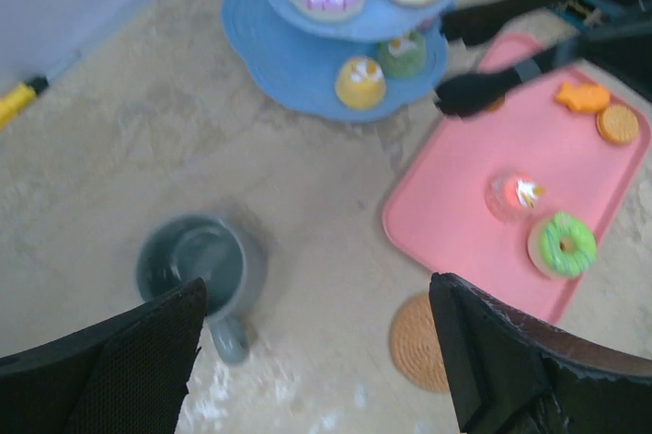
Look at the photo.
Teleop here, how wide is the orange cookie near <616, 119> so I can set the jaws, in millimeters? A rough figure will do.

49 mm

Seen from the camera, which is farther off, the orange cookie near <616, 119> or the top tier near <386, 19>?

the orange cookie

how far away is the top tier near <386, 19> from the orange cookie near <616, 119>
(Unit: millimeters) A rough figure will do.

311 mm

